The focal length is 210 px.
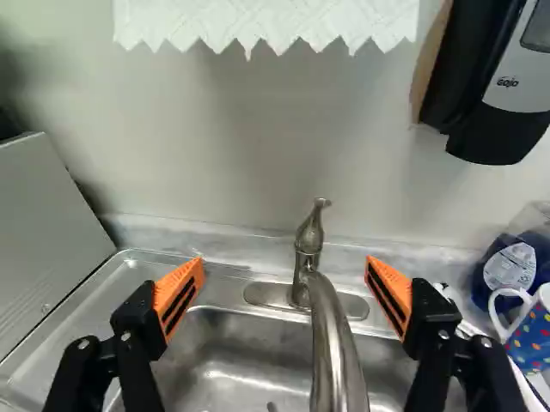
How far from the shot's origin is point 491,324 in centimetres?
36.2

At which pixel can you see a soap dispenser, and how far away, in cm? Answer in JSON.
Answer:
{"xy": [498, 86], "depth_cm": 19.6}

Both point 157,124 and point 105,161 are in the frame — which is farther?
point 105,161

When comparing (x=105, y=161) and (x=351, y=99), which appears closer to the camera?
(x=351, y=99)

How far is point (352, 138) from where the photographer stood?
33.4 cm

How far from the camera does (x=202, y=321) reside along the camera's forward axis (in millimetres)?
434

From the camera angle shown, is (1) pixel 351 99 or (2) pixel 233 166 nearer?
(1) pixel 351 99

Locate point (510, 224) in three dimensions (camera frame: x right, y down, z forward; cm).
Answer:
(38.0, 1.3, 33.0)

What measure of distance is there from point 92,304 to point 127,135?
1.186ft

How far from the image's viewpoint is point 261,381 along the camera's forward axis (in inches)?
18.81

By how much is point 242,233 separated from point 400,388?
0.460m

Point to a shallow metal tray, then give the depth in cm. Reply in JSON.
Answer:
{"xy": [60, 313], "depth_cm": 39.3}

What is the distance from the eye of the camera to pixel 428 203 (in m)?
0.376

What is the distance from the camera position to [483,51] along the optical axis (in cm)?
19.3

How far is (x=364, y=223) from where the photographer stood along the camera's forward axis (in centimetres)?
42.6

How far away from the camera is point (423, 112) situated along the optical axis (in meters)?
0.289

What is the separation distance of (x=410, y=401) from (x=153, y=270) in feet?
1.823

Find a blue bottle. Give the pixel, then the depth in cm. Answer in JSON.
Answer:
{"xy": [515, 267], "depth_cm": 31.8}

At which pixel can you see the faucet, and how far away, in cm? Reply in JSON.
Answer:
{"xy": [337, 352], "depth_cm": 17.8}

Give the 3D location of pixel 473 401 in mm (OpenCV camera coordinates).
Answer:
(88, 85, 89)

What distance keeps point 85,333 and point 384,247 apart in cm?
60.7
